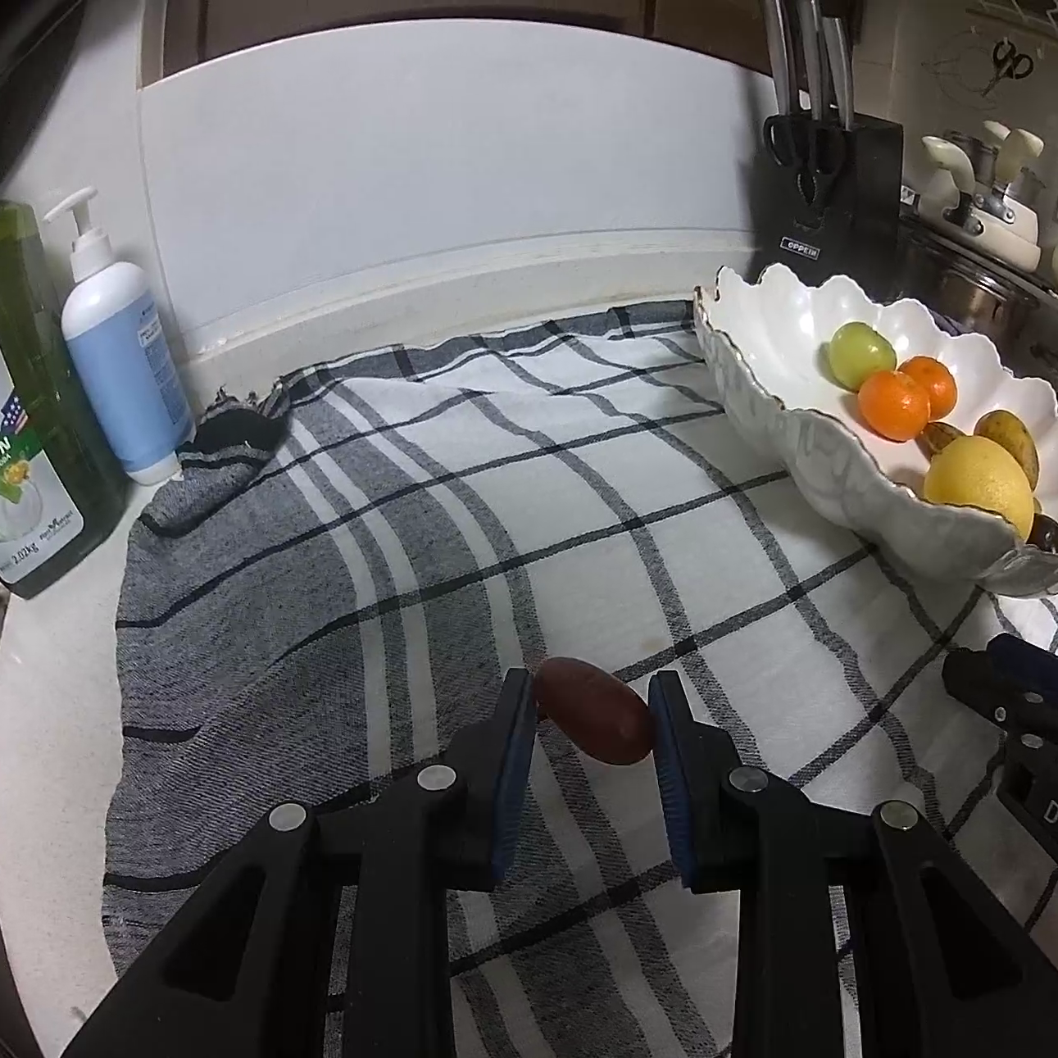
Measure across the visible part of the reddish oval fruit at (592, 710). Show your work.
Physical size ≈ 1.8 cm
Edges: (571, 740), (616, 679)
Apparent size = √((616 − 571)² + (740 − 679)²) = 76 px
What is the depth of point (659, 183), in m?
0.35
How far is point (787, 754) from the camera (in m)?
0.15
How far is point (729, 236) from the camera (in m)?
0.43
